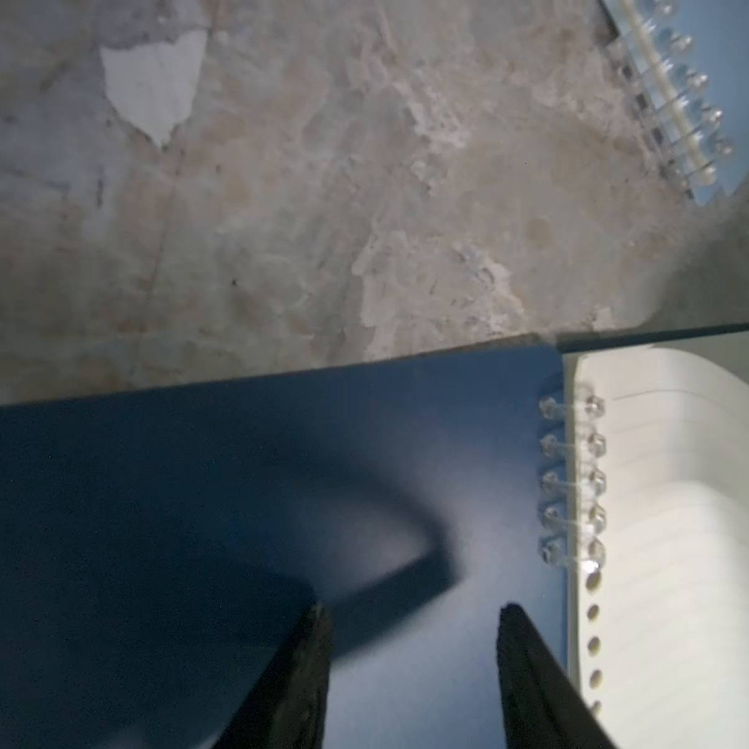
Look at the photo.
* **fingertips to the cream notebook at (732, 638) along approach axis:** 2.6 cm
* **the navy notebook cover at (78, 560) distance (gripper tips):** 6.7 cm
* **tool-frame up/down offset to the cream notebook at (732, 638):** 4.7 cm down
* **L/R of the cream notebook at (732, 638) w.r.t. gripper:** right
